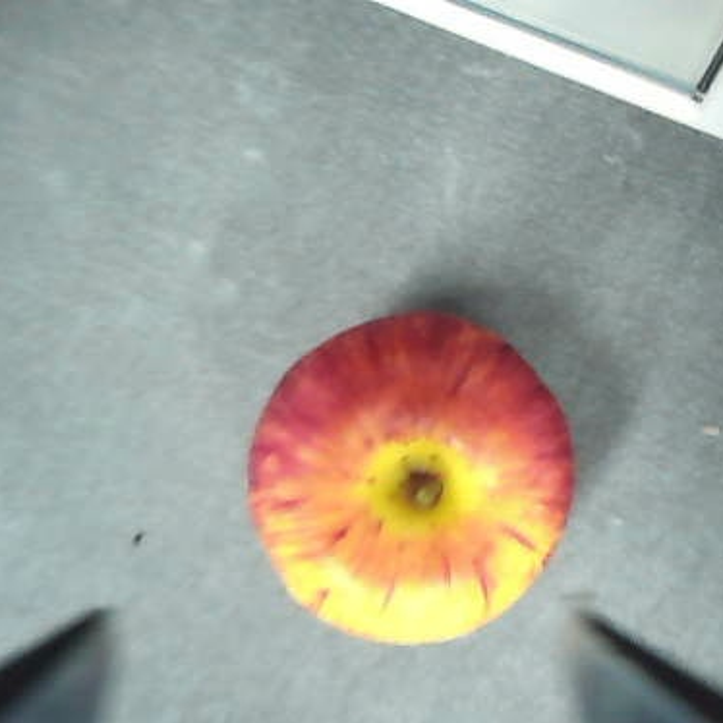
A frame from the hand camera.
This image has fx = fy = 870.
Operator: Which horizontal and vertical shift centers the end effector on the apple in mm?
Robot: right by 13, up by 7
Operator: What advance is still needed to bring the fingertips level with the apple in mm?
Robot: 49
